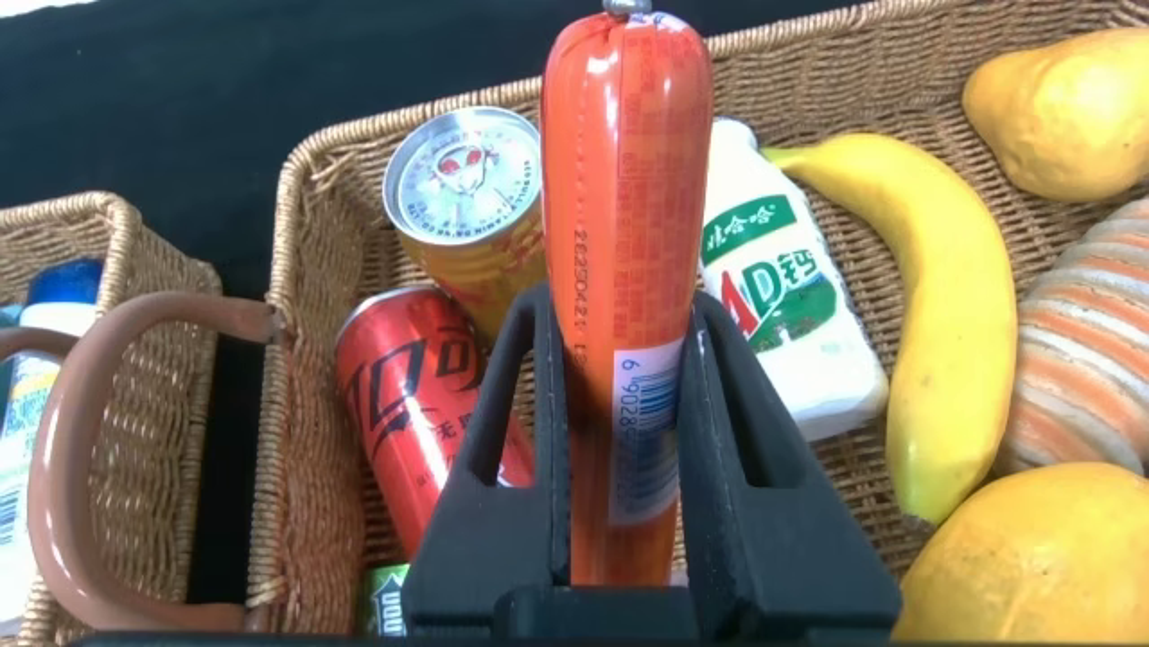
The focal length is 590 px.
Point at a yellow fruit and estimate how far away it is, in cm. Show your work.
Pixel: (1054, 99)
Endpoints: (1055, 44), (1055, 198)
Size in pixels = 198 - 44 = 154 px
Real size ≈ 6.4 cm
Depth = focal length × real size / size in pixels = 590 × 6.4 / 154 = 24.5 cm
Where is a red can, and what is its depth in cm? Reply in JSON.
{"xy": [408, 360], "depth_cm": 21.6}
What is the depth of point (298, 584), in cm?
19.2
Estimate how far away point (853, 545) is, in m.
0.072
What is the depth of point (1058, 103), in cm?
23.5
